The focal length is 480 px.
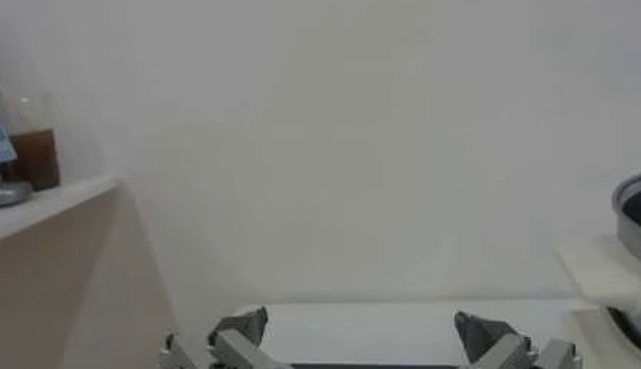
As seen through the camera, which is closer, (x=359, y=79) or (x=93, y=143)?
(x=359, y=79)

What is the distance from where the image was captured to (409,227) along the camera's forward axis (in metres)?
0.64

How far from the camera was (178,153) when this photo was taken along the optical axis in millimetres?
692

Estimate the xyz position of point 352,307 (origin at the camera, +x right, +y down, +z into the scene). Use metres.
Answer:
(0.044, 0.168, 0.649)

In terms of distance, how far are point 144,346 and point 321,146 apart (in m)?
0.45

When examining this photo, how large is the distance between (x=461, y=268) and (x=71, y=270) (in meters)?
0.61

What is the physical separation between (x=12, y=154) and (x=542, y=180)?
0.68 m

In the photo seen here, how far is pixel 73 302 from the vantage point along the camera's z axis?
0.79m

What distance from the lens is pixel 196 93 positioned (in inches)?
26.22

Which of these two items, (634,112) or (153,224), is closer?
(634,112)

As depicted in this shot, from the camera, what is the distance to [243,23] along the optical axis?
0.63m

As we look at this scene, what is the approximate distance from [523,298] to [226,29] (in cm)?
53.1

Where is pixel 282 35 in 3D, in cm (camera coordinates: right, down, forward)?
(-4.7, -19.0, 62.2)

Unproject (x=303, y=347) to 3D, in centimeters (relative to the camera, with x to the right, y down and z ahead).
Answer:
(-2.1, 19.9, 57.8)

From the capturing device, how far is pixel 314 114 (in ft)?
2.08

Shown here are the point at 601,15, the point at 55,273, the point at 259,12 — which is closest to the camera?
the point at 601,15

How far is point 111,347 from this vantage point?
2.612 ft

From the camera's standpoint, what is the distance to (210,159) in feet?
2.24

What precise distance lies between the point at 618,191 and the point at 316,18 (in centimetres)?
41.1

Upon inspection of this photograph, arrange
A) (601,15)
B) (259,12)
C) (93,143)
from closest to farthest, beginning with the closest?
(601,15)
(259,12)
(93,143)

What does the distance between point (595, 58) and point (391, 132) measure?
25.3cm

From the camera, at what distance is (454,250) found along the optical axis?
0.63 meters

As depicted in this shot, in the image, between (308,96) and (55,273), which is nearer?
(308,96)
